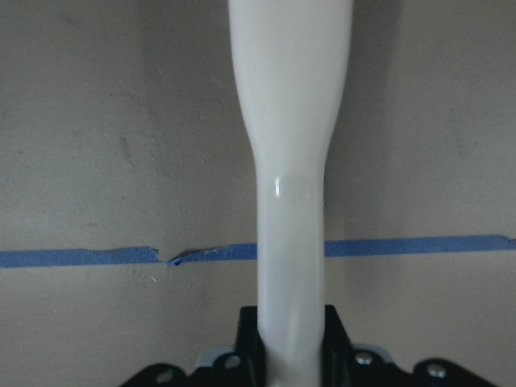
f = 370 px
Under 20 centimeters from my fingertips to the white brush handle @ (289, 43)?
yes
